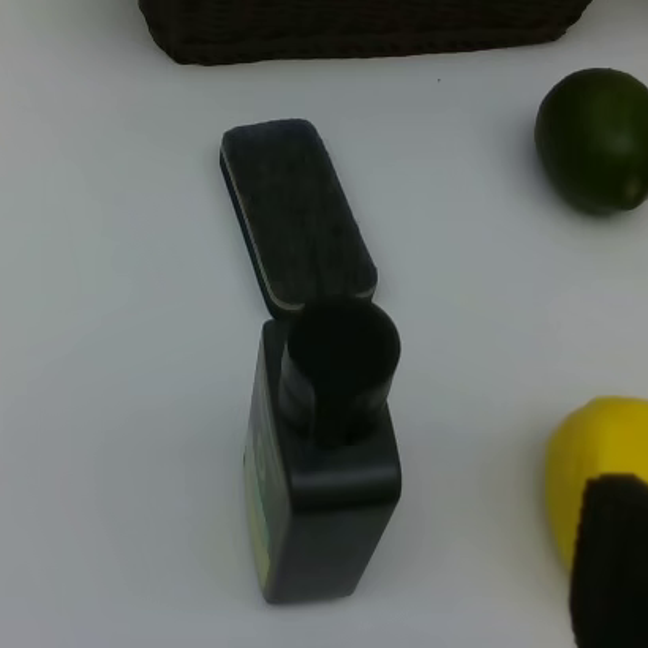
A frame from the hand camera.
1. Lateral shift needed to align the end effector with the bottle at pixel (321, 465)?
right 2 cm
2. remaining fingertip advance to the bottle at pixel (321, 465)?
~13 cm
